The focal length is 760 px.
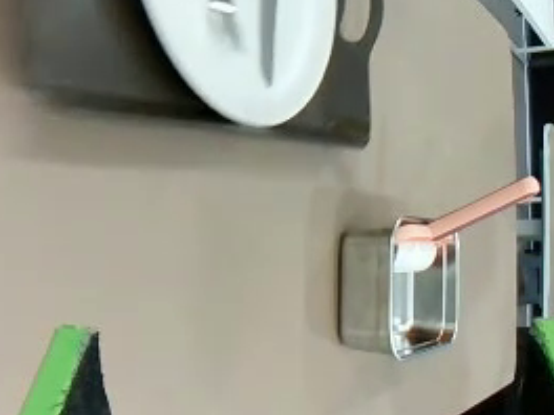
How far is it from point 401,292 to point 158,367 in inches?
14.62

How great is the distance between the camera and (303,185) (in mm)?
619

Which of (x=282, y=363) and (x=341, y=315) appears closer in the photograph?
(x=282, y=363)

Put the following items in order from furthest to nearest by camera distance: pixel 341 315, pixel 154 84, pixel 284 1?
pixel 341 315
pixel 284 1
pixel 154 84

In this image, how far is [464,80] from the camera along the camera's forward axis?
3.304ft

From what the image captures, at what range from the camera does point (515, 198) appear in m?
0.657

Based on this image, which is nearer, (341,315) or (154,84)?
(154,84)

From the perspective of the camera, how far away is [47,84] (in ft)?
1.249

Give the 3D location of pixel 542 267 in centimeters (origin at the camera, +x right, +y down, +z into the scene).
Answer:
(75.2, 18.0, 207.9)

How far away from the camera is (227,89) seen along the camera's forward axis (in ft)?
1.594

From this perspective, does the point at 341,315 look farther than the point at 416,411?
No

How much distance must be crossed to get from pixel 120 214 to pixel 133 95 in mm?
70

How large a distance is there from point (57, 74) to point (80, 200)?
0.070 metres

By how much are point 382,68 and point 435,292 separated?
242 millimetres

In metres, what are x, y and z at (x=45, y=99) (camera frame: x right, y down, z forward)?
(-0.123, -0.055, 0.388)

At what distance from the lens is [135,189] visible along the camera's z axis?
1.471 ft

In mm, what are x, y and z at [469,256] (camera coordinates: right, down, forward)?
(257, 69, 1003)

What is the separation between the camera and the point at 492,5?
1.377m

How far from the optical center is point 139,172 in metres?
0.451

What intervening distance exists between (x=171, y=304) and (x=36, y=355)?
0.373 ft

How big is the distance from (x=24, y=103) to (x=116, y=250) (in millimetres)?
104

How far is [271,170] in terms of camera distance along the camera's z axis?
0.581 m

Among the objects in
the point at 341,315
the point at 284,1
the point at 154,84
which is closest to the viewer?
the point at 154,84
